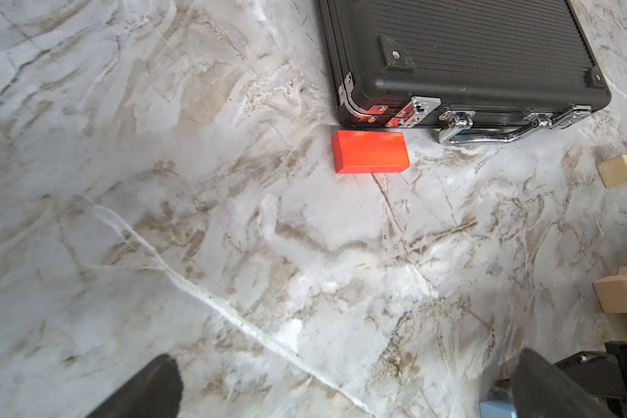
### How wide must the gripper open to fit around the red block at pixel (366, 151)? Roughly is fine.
31 millimeters.

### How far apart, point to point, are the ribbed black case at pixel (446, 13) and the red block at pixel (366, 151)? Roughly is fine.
130 millimeters.

